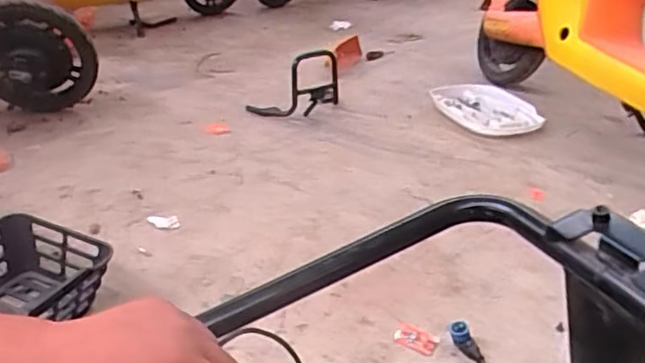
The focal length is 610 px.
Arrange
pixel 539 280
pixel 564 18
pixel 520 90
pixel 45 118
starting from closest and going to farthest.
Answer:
pixel 539 280, pixel 45 118, pixel 564 18, pixel 520 90

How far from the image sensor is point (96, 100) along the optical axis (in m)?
1.982

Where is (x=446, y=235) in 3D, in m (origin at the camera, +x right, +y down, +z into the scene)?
(0.270, 0.118, 1.384)

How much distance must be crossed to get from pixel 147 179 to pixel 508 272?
0.877m

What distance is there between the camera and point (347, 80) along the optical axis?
236.4 cm

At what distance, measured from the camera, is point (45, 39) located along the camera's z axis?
168.4 cm

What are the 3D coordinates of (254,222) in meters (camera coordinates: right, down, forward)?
(-0.160, 0.095, 1.411)

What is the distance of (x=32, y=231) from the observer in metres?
1.125

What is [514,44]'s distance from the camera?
7.838ft

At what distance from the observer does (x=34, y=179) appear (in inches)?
58.11

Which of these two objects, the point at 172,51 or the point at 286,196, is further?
the point at 172,51

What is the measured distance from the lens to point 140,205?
1.423 metres

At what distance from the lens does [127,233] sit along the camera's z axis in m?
1.340

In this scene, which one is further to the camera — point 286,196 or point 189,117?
point 189,117

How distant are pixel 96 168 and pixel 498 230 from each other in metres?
1.014

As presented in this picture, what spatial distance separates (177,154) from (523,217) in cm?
138.8

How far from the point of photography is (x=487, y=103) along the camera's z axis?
2226 mm

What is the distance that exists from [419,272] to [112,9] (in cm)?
197.7

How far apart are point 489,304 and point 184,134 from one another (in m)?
1.001

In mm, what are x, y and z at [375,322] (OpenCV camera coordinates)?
(94, 260, 1142)

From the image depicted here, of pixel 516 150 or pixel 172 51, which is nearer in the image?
pixel 516 150

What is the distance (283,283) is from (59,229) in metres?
0.870

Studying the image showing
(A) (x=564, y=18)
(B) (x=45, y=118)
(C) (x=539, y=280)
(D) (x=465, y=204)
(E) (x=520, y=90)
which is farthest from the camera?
(E) (x=520, y=90)
